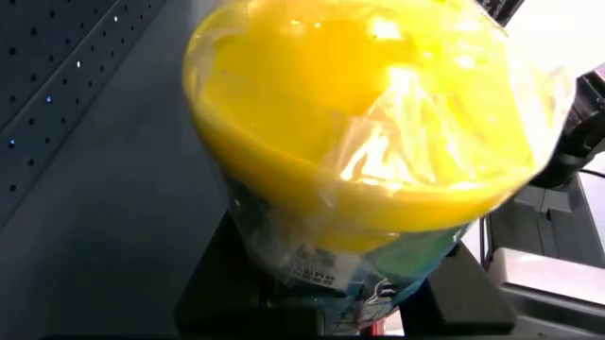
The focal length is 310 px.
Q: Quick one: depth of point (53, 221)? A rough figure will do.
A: 10 in
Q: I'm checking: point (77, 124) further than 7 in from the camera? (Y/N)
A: Y
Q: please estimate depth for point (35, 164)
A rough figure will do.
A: 10 in
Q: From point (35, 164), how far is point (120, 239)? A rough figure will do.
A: 4 in
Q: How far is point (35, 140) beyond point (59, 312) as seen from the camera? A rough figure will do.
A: 2 in
